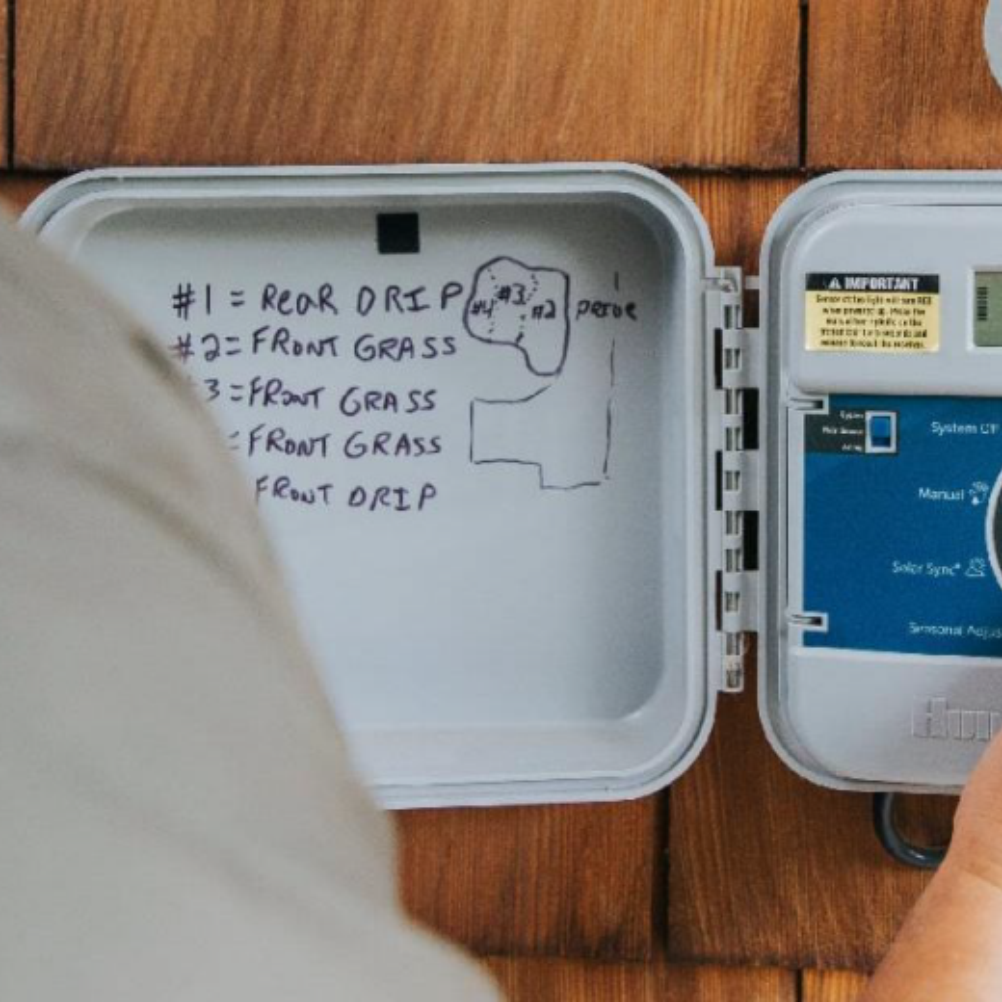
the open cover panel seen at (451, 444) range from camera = 0.709 metres
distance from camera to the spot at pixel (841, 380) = 0.642 metres
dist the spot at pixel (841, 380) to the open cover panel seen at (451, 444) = 0.160 metres
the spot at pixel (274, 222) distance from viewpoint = 0.708 metres
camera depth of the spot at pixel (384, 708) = 0.713 metres
